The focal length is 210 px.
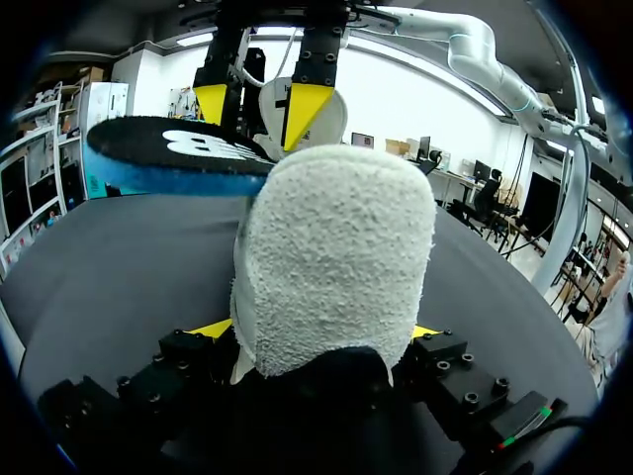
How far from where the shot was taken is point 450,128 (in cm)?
287.8

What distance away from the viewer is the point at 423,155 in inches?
107.34

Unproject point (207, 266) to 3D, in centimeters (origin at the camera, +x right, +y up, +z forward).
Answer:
(-10.1, -2.3, 17.8)

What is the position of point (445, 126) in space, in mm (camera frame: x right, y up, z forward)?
(2431, 2159, 2860)

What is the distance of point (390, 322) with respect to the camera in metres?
0.059

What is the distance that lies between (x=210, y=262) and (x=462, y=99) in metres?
4.788

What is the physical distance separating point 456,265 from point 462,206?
3003 millimetres

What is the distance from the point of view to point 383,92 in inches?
100.50

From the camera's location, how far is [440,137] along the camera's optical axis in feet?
9.718

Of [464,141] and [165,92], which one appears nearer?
[165,92]

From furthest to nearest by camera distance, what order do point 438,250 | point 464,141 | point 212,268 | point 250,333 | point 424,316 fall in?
point 464,141 > point 438,250 > point 212,268 > point 424,316 > point 250,333

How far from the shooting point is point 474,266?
0.780ft

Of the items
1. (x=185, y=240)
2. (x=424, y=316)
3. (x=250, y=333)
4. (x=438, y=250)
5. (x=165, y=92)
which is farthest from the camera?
(x=165, y=92)

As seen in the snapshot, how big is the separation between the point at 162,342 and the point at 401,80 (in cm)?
391.3

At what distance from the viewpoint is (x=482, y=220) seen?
2285 millimetres

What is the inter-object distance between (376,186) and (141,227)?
0.311 meters

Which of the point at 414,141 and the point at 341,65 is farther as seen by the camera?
the point at 414,141

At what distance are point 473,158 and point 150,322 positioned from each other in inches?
196.41

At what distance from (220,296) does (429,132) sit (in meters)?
4.011

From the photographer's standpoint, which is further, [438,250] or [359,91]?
[359,91]

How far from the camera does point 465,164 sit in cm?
324.9

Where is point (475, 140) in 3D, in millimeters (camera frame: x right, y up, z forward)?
(3362, 2146, 2995)

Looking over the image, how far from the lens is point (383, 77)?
7.965 feet
